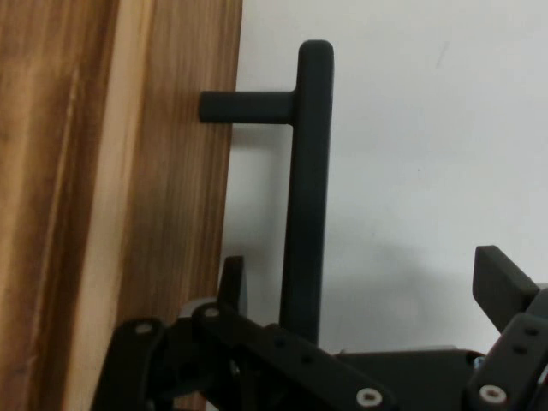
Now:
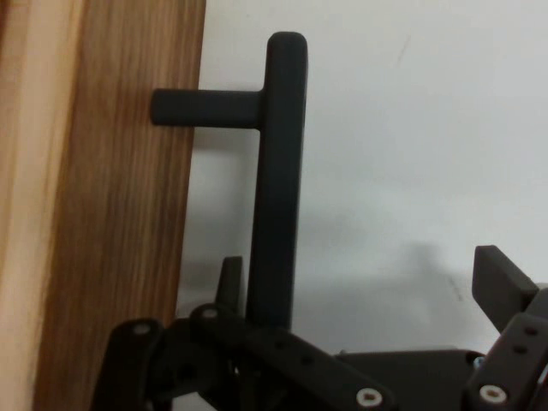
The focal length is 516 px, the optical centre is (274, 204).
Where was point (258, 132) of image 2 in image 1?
[291, 127]
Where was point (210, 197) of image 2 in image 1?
[247, 187]
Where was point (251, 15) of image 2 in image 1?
[283, 22]
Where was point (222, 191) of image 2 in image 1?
[258, 182]
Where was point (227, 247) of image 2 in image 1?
[263, 232]
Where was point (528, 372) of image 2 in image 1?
on the gripper
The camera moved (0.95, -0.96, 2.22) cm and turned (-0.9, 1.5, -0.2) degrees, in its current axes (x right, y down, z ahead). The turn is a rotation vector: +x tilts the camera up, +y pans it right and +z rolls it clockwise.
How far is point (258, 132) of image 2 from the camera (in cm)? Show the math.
In image 1: (291, 127)
Lens distortion: small
With the camera's turn undone = (291, 127) rotated by (0.9, -1.5, 0.2) degrees = (278, 119)
Parallax in x = 278 - 258 = 20 px
Pixels from centre = 278 - 274 = 4 px
Depth = (focal length · move right - pixels from centre · move ahead) / parallax = (516 · 0.95 - 4 · 2.22) / 20 = (490.2 - 8.88) / 20 = 481.32 / 20 = 24.1 cm
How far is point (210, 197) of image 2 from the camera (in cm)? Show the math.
In image 1: (247, 187)
Lens distortion: small
With the camera's turn undone = (247, 187) rotated by (0.9, -1.5, 0.2) degrees = (233, 179)
Parallax in x = 233 - 210 = 23 px
Pixels from centre = 233 - 274 = -41 px
Depth = (focal length · move right - pixels from centre · move ahead) / parallax = (516 · 0.95 - (-41) · 2.22) / 23 = (490.2 - (-91.02)) / 23 = 581.22 / 23 = 25.3 cm
